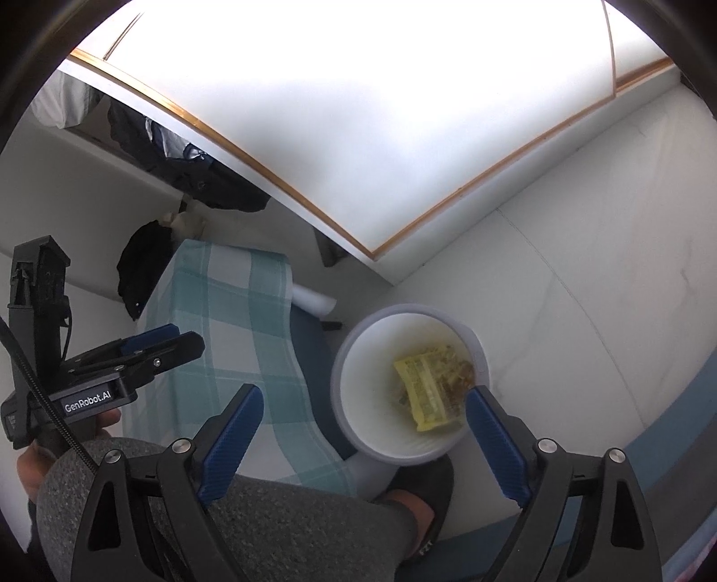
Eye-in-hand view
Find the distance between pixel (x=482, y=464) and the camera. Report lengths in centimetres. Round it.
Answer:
About 39 cm from the camera.
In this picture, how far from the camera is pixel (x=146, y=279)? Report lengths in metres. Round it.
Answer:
Pixel (x=146, y=279) sits about 0.97 m away.
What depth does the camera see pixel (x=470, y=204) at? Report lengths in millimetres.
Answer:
471 mm, roughly.
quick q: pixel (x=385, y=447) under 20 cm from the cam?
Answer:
no
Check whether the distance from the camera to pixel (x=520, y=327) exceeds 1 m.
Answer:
no
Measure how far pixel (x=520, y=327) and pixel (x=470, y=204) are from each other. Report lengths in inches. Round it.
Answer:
They're about 10 in apart.
